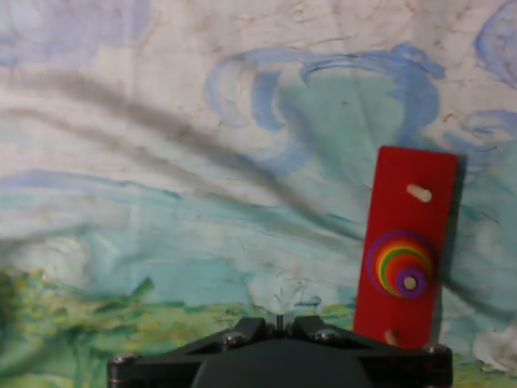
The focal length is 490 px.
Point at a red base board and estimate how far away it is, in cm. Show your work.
Location: (425, 168)
Endpoints: (390, 329), (419, 151)
Span in pixels = √((419 − 390)² + (329 − 151)²) = 180 px
Actual span ≈ 14.0 cm
Depth = focal length × actual span / span in pixels = 490 × 14.0 / 180 = 38.1 cm
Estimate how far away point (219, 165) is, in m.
0.397
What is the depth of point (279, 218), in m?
0.396
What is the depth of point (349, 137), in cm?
38.3
